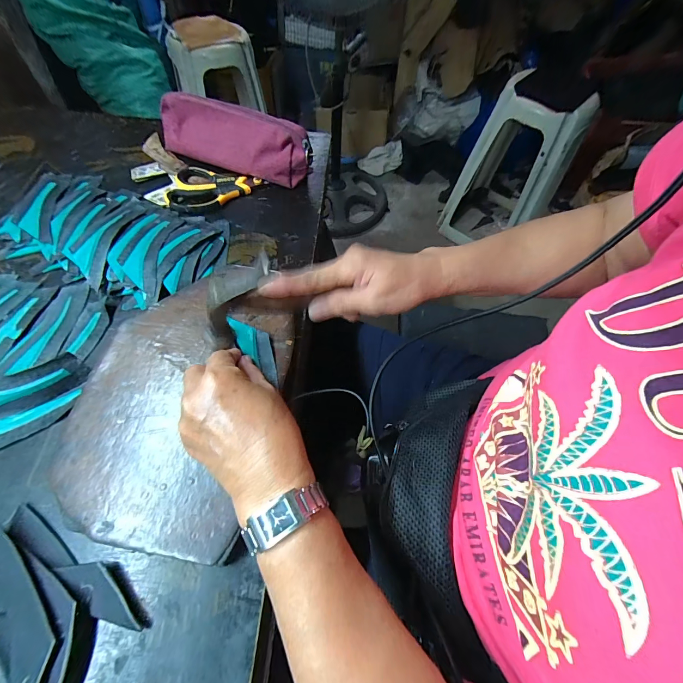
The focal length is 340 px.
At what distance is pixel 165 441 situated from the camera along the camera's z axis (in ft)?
0.92

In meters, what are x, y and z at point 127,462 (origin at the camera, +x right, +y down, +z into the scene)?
(-0.172, 0.097, 0.272)

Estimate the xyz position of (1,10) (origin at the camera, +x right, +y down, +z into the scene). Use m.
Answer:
(-1.319, -1.284, 1.315)

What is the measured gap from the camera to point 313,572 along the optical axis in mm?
194

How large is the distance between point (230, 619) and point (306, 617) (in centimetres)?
9.3

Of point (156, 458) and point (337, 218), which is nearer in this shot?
point (156, 458)

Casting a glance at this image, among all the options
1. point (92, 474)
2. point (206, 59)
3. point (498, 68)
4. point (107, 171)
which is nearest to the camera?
point (92, 474)

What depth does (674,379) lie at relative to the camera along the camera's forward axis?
159mm

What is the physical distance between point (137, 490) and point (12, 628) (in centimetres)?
10.2

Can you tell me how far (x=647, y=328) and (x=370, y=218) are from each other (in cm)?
148.3

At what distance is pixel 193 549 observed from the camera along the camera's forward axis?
0.797 feet

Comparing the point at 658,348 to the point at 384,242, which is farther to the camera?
the point at 384,242

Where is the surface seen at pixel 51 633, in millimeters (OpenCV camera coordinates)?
(-185, 187, 216)

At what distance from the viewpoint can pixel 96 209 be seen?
1.408 ft

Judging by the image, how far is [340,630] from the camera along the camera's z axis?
18.2cm

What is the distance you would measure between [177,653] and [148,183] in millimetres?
518

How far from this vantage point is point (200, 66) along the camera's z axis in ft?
3.86

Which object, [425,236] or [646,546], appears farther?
[425,236]

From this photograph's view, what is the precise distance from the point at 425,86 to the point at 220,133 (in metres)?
1.41

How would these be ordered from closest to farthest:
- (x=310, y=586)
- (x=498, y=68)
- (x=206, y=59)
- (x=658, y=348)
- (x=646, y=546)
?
(x=646, y=546) → (x=658, y=348) → (x=310, y=586) → (x=206, y=59) → (x=498, y=68)

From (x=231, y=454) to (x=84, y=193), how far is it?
0.44m

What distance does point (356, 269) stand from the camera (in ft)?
0.97

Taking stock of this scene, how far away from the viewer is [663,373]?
6.40 inches
